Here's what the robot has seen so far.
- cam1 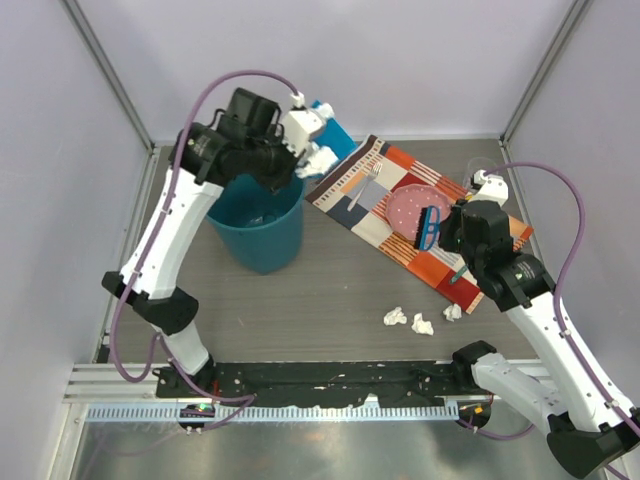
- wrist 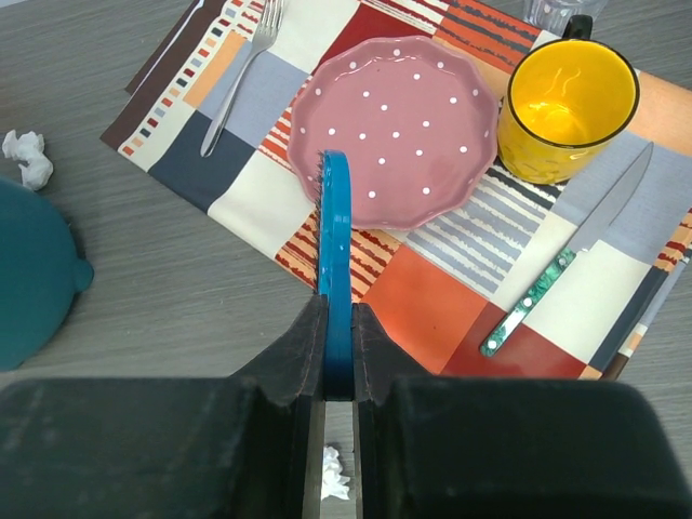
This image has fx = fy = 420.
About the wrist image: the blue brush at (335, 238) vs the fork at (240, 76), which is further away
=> fork
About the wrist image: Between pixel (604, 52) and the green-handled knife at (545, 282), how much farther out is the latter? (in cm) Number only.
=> 5.0
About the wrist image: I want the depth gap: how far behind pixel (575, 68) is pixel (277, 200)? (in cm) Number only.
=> 9.2
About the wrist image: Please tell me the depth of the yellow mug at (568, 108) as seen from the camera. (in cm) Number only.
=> 37.3
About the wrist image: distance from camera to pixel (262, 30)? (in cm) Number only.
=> 46.3
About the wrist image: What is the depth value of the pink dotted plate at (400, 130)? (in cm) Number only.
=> 40.3
